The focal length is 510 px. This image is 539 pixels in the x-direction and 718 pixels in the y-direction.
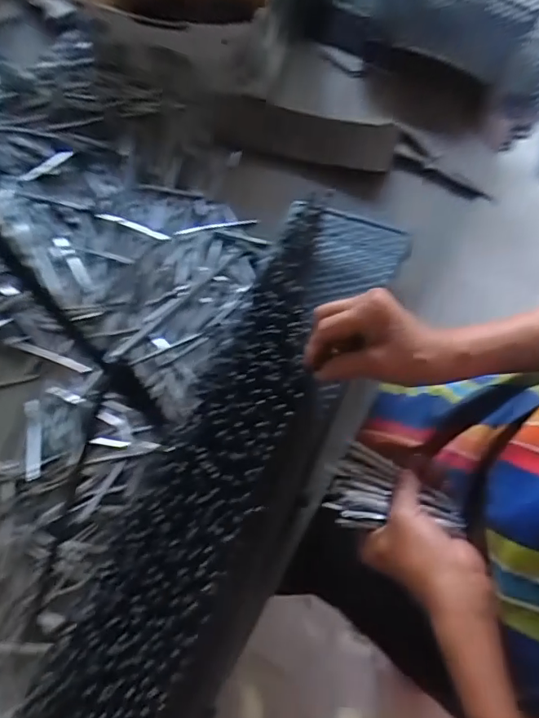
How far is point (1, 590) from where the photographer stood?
51.7cm

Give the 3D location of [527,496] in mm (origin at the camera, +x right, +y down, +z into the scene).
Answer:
(161, 86, 319)

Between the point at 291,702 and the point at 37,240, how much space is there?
904 mm

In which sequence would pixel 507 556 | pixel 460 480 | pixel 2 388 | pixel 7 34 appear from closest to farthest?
pixel 507 556 → pixel 460 480 → pixel 2 388 → pixel 7 34

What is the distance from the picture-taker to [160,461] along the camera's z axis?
449 millimetres

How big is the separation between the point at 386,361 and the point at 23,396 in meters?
0.444

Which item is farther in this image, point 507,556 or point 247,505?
point 247,505

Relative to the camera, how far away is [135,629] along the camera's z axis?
392 mm

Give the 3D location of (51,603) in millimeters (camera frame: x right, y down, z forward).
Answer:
(-227, 255, 516)

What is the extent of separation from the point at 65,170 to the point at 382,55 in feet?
1.578

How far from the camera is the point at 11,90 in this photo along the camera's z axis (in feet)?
2.663

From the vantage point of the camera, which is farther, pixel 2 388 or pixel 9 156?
pixel 9 156

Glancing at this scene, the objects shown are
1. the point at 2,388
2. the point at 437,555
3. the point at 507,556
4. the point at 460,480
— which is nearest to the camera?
the point at 507,556

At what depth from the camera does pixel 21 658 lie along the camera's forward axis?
0.492 m

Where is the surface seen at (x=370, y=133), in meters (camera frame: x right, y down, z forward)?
(0.143, -0.318, 0.754)

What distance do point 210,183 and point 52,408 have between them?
38.0 centimetres

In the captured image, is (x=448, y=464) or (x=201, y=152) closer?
(x=448, y=464)

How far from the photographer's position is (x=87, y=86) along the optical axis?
781mm

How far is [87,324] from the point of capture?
64.0cm

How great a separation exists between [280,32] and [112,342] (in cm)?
47.1

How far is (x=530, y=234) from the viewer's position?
1.343 metres

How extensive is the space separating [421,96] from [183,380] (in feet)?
2.070

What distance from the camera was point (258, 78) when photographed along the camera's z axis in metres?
0.750
